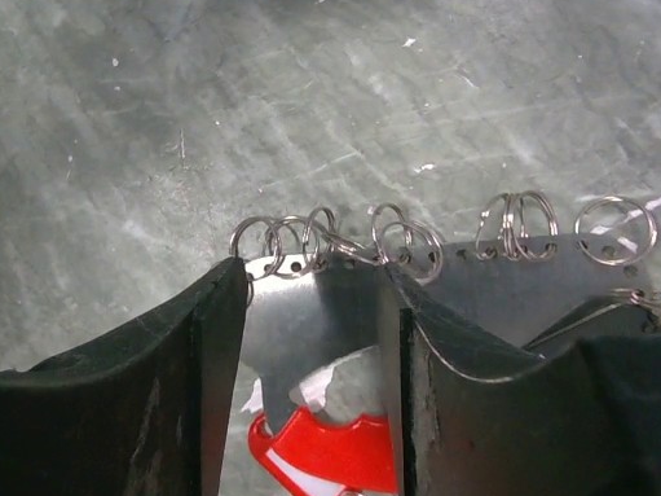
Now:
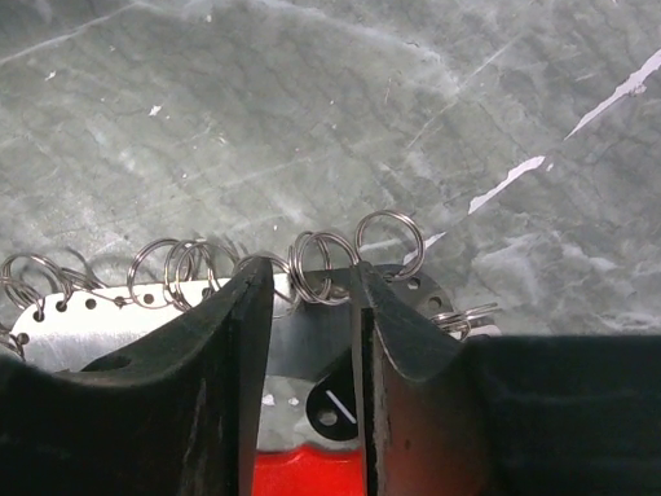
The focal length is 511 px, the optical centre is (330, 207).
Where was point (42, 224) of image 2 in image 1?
[288, 129]
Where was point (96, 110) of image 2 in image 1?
[355, 35]
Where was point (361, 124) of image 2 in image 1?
[606, 81]
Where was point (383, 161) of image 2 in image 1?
[622, 118]
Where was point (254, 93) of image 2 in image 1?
[505, 39]
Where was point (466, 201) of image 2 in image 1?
out of view
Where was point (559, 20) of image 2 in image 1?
out of view
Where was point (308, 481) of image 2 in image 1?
hidden
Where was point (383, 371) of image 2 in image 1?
on the gripper
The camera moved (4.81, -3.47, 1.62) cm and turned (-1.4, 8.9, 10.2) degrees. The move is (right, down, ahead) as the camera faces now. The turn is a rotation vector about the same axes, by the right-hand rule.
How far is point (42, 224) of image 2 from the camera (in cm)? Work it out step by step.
Same point in image 1: (288, 129)
Lens distortion: small
With the camera's turn undone = (288, 129) rotated by (1.4, -8.9, -10.2) degrees = (192, 130)
Parallax in x = 192 - 42 = 150 px
Pixels from centre = 192 - 330 = -138 px
Depth = (focal length * move right - pixels from centre * move ahead) / parallax = (511 * 4.81 - (-138) * 1.62) / 150 = (2457.91 - (-223.56)) / 150 = 2681.47 / 150 = 17.9 cm
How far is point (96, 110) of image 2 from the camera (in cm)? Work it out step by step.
Same point in image 1: (355, 35)
Lens distortion: small
With the camera's turn undone = (355, 35) rotated by (1.4, -8.9, -10.2) degrees = (243, 25)
Parallax in x = 243 - 96 = 147 px
Pixels from centre = 243 - 330 = -87 px
Depth = (focal length * move right - pixels from centre * move ahead) / parallax = (511 * 4.81 - (-87) * 1.62) / 147 = (2457.91 - (-140.94)) / 147 = 2598.85 / 147 = 17.7 cm
